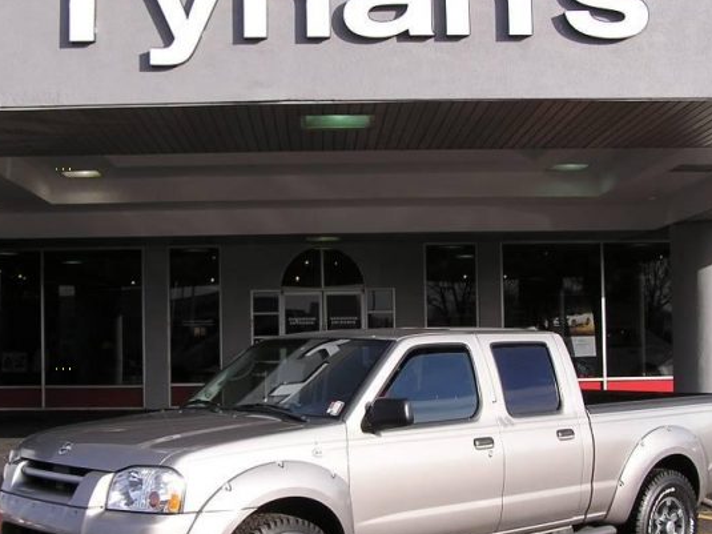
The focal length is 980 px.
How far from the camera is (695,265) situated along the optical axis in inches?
648

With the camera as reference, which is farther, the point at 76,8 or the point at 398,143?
the point at 398,143

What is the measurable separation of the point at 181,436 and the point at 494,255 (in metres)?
16.1

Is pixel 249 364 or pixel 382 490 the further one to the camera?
pixel 249 364

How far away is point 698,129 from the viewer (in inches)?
409

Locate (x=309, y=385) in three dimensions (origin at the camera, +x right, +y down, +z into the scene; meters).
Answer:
(-0.29, 0.74, 6.14)

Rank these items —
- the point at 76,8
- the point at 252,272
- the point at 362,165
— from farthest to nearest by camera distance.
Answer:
the point at 252,272, the point at 362,165, the point at 76,8

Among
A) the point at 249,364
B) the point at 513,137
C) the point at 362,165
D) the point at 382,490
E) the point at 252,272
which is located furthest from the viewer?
the point at 252,272

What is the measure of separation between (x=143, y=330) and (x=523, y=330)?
14.7 m

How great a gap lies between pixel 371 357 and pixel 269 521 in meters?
1.38

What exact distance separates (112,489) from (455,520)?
7.10ft

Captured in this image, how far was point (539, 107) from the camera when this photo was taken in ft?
30.8

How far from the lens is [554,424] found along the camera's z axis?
265 inches

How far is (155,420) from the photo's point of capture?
611 cm

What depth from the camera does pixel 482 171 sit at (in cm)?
1704

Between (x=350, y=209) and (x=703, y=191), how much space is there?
6111mm

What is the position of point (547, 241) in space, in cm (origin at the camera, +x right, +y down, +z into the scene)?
(404, -53, 2095)

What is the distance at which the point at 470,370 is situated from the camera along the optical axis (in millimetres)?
6514

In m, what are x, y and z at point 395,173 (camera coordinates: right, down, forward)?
(0.70, -1.63, 17.34)

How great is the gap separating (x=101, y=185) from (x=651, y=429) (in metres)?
11.7

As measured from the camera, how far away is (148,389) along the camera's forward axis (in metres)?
20.6

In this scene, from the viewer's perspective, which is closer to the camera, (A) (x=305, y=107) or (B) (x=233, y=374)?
(B) (x=233, y=374)

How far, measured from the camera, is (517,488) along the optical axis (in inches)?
252
